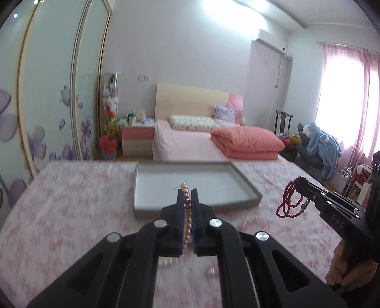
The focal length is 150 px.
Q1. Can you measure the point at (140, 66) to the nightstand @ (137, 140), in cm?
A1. 110.7

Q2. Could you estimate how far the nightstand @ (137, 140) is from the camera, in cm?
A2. 196.4

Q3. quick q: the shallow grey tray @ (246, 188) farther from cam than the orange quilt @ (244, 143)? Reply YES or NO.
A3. NO

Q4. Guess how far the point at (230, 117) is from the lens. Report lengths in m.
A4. 2.365

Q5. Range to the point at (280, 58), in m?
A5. 2.331

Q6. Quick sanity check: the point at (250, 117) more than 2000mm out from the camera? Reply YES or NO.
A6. YES

